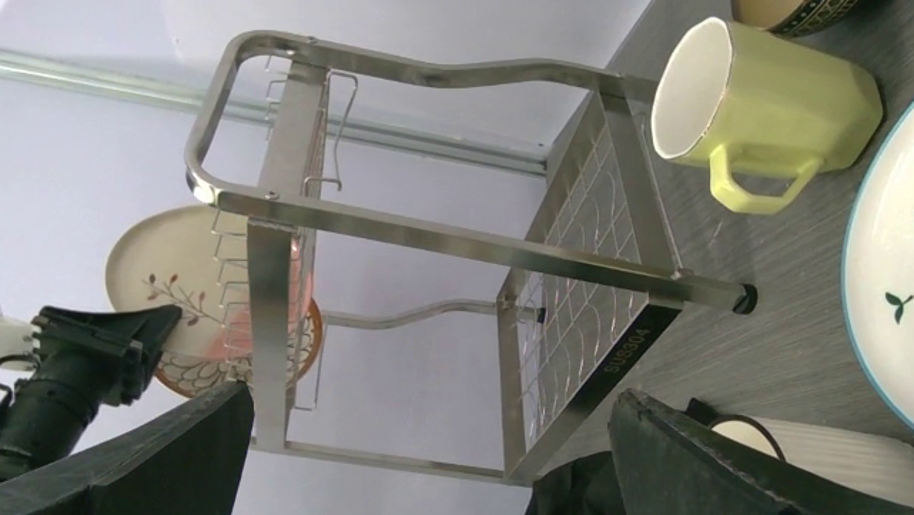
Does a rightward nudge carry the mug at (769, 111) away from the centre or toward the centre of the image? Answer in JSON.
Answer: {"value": "away from the centre"}
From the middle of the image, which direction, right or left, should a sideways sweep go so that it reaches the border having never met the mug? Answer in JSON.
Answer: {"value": "left"}
